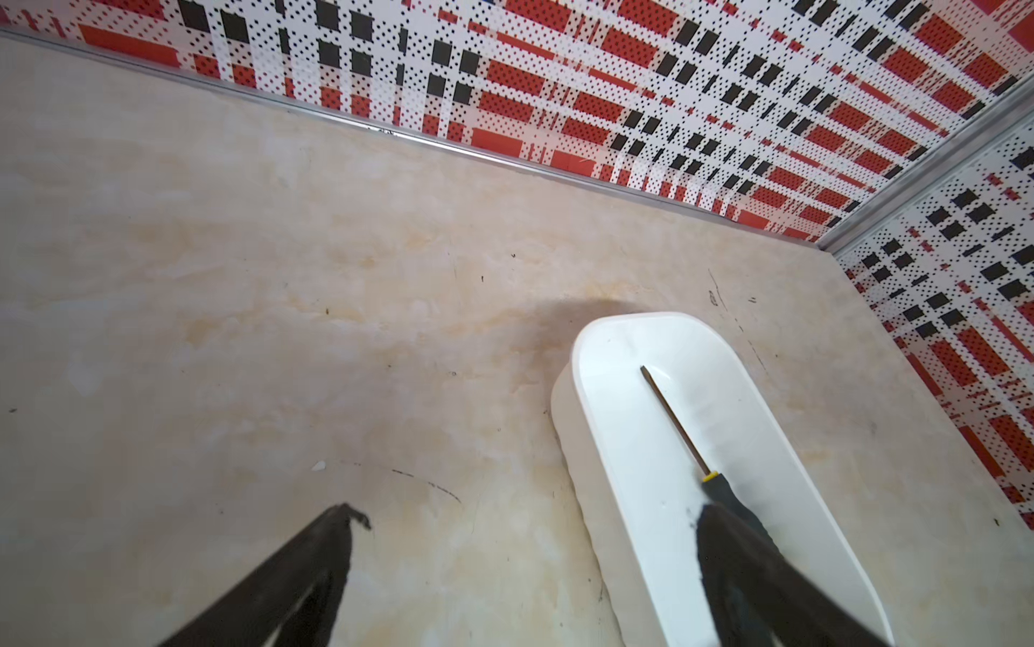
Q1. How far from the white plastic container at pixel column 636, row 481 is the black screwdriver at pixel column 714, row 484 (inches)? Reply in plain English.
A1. distance from the black screwdriver at pixel column 714, row 484 to the white plastic container at pixel column 636, row 481 is roughly 2.8 inches

